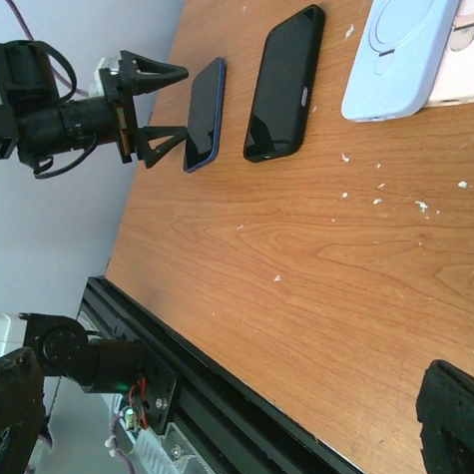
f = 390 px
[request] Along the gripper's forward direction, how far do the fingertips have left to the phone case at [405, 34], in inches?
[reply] Approximately 9 in
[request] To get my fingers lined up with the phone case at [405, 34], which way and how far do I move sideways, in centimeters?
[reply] 12 cm to the right
